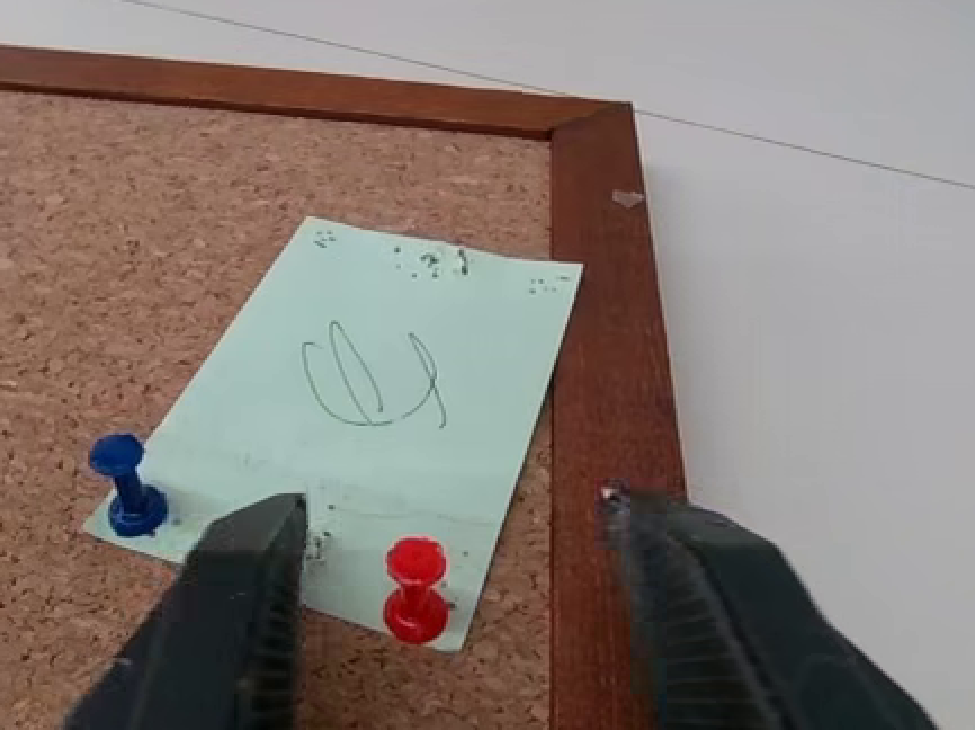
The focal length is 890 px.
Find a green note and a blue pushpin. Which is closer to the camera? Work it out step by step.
Green note: at (374, 408), depth ≈ 13.0 cm
Blue pushpin: at (127, 487), depth ≈ 10.9 cm
Compare the depths: 10.9 < 13.0
Closer: blue pushpin
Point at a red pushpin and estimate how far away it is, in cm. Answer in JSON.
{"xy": [417, 589], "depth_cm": 10.2}
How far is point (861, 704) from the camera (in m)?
0.070
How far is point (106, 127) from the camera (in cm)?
18.6
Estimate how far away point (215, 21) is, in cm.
25.5
